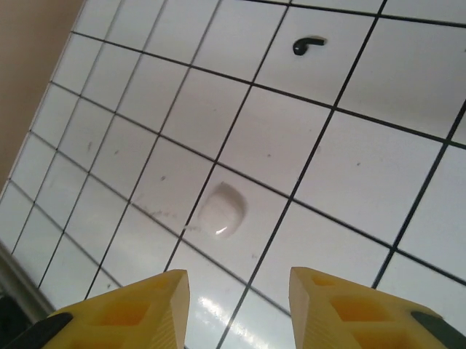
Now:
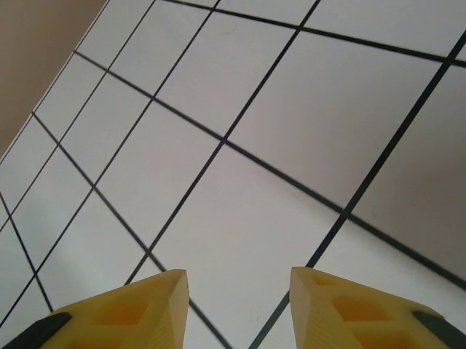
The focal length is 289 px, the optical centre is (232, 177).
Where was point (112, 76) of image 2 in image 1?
out of view
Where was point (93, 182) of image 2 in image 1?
[141, 50]
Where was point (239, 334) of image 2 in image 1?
[248, 74]
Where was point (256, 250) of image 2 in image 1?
[250, 37]
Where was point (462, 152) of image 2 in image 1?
out of view
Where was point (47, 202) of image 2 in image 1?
[109, 75]
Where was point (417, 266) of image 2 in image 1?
[320, 11]
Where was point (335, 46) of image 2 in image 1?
out of view
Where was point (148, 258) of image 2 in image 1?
[191, 68]
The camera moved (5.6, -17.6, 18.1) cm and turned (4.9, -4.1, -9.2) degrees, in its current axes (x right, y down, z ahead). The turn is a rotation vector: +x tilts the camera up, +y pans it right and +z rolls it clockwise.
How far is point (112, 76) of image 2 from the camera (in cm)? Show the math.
Match in image 1: out of view, so can't triangulate
Depth ≈ 31.5 cm
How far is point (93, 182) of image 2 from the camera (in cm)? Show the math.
Match in image 1: (141, 50)
Lens distortion: small
Without the rotation = (141, 50) rotated by (-4.9, 4.1, 9.2) degrees = (184, 70)
Disparity in y = 70 − 182 = -112 px
Pixels from centre = 70 − 177 = -107 px
Depth = (focal length × move down − pixels from centre × move ahead) / disparity = (289 × (-17.6) − (-107) × 18.1) / (-112) = (-5086.4 − (-1936.7)) / (-112) = -3149.7 / (-112) = 28.1 cm
